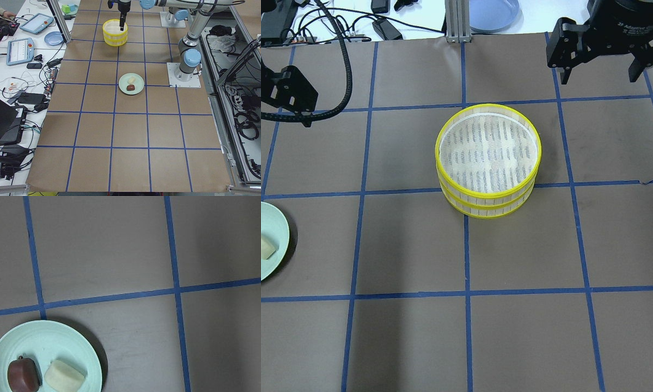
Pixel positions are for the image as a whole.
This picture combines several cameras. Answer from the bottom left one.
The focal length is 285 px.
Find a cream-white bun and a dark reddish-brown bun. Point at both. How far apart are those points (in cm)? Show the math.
Cream-white bun: pixel (66, 377), depth ≈ 47.4 cm
Dark reddish-brown bun: pixel (23, 377), depth ≈ 47.5 cm
Gap across the image ≈ 7.1 cm
Depth gap = 47.5 - 47.4 = 0.1 cm
Straight-line distance = sqrt(gap across the image^2 + depth gap^2) = sqrt(7.1^2 + 0.1^2) = 7.1 cm
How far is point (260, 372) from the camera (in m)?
0.51
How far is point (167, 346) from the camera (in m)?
0.51
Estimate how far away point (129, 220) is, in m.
0.49
